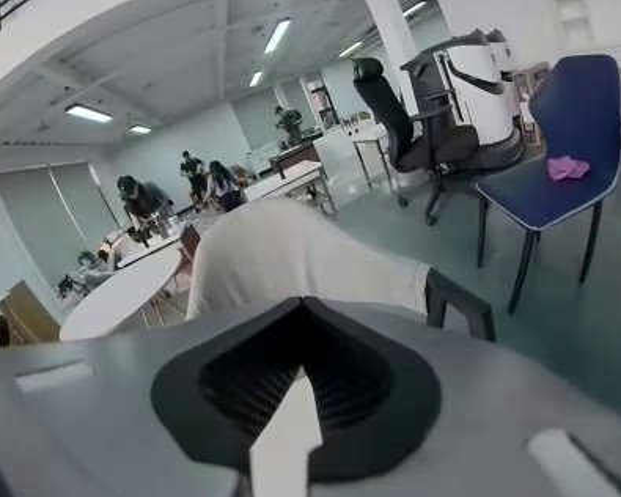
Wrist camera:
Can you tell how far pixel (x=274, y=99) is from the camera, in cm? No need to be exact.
471 cm
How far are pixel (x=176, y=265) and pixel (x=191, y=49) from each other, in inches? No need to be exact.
139 in
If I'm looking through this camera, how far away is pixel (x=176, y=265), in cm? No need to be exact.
70 cm
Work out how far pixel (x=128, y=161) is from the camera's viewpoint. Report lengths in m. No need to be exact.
4.33 m
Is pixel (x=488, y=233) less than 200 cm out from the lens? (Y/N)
Y
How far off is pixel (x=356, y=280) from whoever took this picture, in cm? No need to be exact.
46 cm
